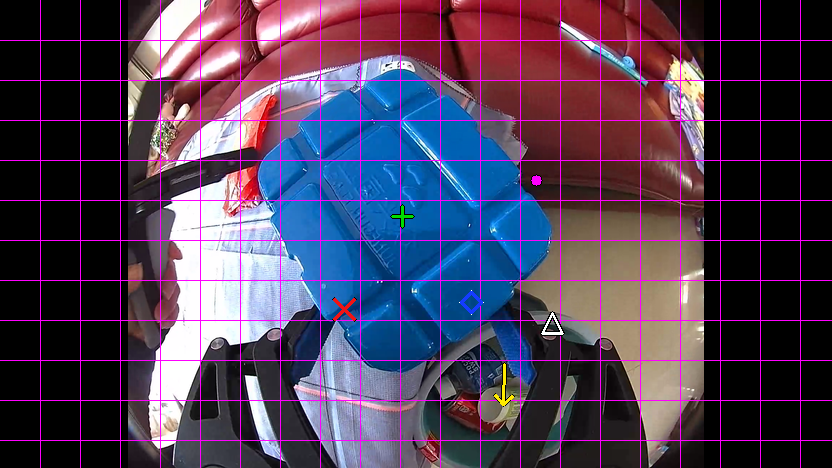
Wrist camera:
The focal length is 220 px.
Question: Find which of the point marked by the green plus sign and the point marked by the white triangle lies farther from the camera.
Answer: The point marked by the white triangle.

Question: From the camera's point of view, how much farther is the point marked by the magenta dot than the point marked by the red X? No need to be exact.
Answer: ~10 inches.

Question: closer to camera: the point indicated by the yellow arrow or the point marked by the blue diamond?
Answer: The point marked by the blue diamond.

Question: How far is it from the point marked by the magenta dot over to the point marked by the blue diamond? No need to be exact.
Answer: ~13 inches.

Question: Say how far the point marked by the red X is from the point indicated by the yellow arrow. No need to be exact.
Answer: ~10 inches.

